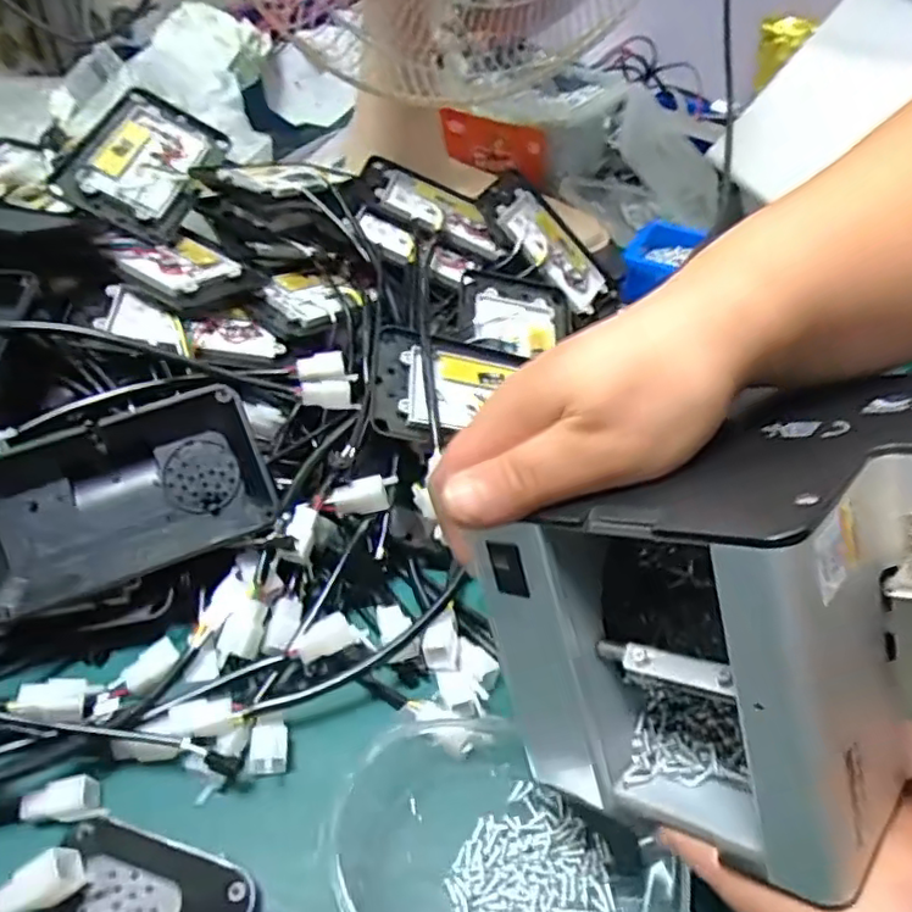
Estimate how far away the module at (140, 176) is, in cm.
57.7
